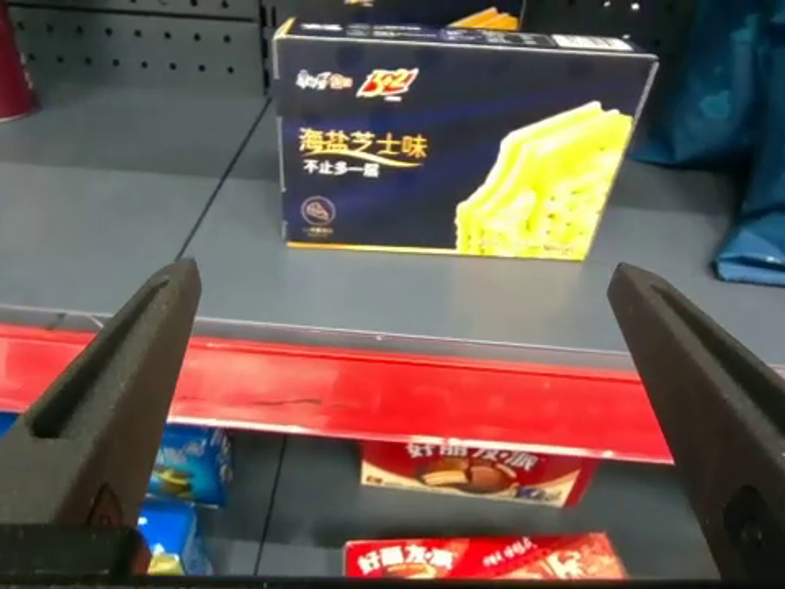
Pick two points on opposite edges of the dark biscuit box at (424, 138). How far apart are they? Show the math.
Physical size ≈ 17.1 cm
Endpoints: (281, 132), (625, 148)
Size in pixels = √((625 − 281)² + (148 − 132)²) = 344 px
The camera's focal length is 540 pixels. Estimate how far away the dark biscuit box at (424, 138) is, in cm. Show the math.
Depth = focal length × physical size ÷ size in pixels = 540 × 17.1 ÷ 344 = 26.8 cm
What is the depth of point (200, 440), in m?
0.537
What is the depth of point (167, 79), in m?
0.472
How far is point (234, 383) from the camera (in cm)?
25.5
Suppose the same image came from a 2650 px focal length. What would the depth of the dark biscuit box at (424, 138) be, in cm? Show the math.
Depth = focal length × physical size ÷ size in pixels = 2650 × 17.1 ÷ 344 = 131.7 cm
